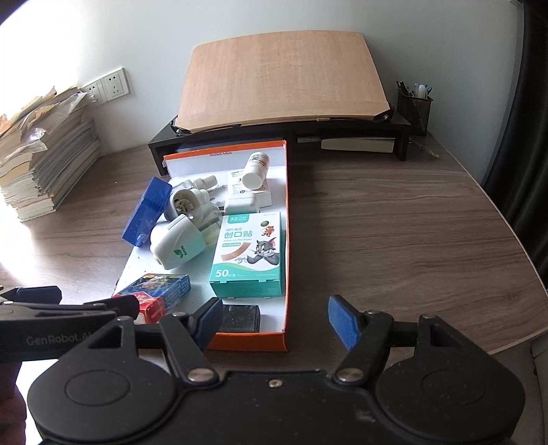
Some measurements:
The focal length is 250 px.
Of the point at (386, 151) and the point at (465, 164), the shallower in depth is the point at (386, 151).
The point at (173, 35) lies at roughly 43 centimetres from the camera.
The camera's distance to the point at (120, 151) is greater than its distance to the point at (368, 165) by 22 centimetres.
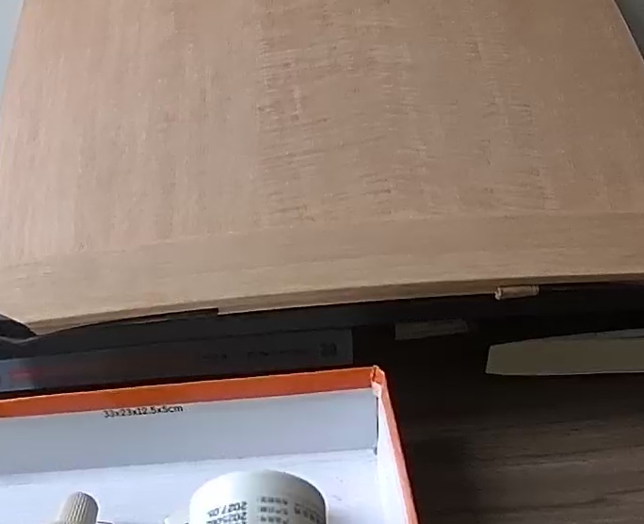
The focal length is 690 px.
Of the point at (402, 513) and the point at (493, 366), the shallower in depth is the point at (402, 513).
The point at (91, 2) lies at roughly 42 centimetres from the camera.
